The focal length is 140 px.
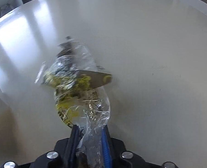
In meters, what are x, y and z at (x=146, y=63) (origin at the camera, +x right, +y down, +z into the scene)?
(0.056, -0.027, 0.179)

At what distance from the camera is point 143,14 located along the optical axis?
0.872ft

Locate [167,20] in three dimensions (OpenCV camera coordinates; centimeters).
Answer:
(13.9, -13.7, 25.6)

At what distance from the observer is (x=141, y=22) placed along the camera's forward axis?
24.5 cm

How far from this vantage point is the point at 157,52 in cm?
19.2

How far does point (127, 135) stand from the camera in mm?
125

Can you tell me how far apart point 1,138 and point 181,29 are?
34.6cm

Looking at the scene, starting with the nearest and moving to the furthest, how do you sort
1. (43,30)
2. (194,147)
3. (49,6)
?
(194,147), (43,30), (49,6)

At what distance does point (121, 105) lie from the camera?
0.474 ft

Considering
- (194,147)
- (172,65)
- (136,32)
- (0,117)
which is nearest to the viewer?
(194,147)

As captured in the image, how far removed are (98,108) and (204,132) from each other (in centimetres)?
12.2

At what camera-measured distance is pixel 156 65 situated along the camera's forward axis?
177 millimetres

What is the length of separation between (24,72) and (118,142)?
16.2cm

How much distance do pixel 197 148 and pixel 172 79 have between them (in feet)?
0.291

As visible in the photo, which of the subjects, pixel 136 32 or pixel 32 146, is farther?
pixel 136 32

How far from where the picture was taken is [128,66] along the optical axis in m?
0.177

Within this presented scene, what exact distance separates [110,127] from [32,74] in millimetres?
127

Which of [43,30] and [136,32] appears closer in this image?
[136,32]

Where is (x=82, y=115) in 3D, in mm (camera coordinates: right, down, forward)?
(-18, 27, 120)

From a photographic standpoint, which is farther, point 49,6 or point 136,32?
point 49,6

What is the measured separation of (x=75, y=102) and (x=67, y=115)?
14 millimetres

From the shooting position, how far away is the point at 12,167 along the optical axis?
0.183 ft

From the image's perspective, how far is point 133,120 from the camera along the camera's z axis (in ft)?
0.440
